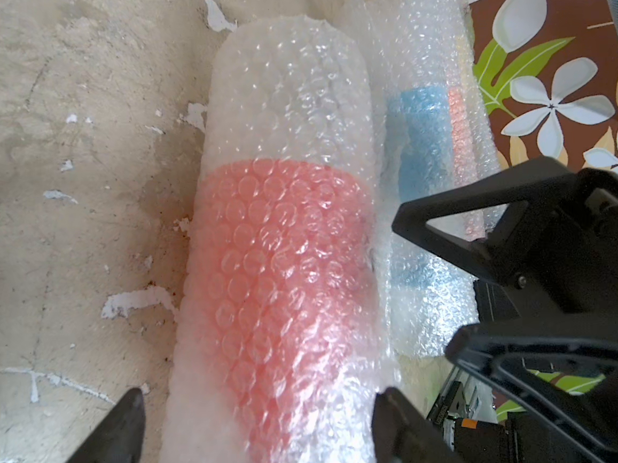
Q: whats the distance to the bubble wrap sheet at 410,31 from the gripper fingers
A: 0.316 m
Q: The distance from the gripper fingertips to the bubble wrap tube at 282,369 is what?
A: 0.035 m
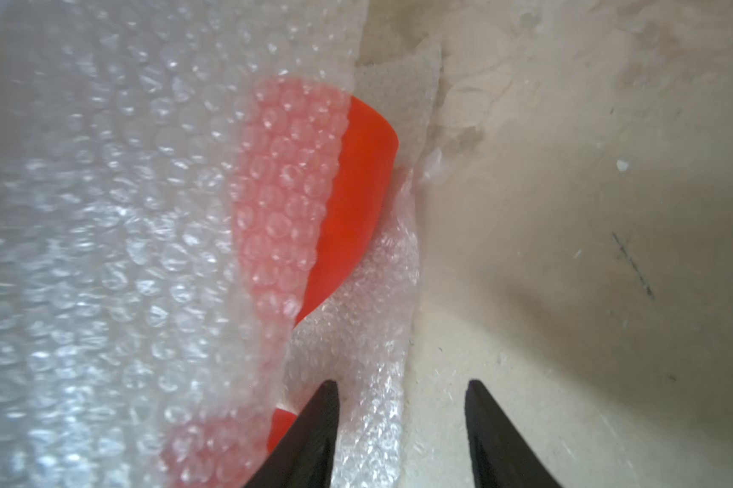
Q: whats the distance to the bubble wrap sheet at 167,136 from the gripper fingers
A: 0.103 m
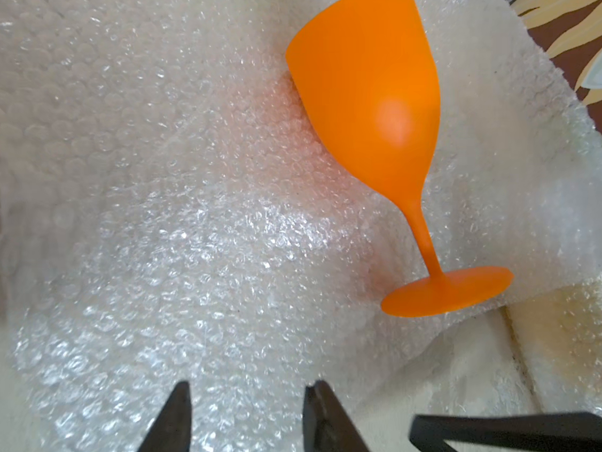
Q: whats the distance to the bubble wrap sheet at 198,253 from the gripper fingers
A: 0.106 m
